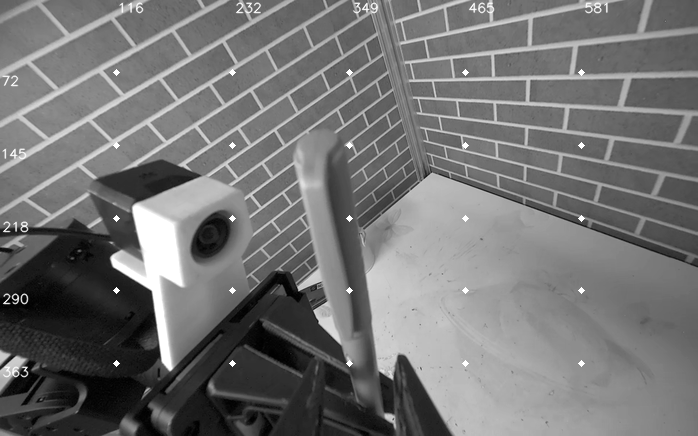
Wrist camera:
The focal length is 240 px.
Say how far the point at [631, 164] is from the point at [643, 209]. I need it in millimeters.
77 millimeters

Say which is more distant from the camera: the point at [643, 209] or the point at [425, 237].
the point at [425, 237]

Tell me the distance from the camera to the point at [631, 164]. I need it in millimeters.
361 millimeters

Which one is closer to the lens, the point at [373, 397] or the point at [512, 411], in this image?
the point at [373, 397]

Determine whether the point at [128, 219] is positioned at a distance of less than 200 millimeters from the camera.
yep

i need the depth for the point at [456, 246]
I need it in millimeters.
553 millimeters

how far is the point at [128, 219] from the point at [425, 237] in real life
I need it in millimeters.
581 millimeters

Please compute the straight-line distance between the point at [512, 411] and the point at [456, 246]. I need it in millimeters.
290 millimeters

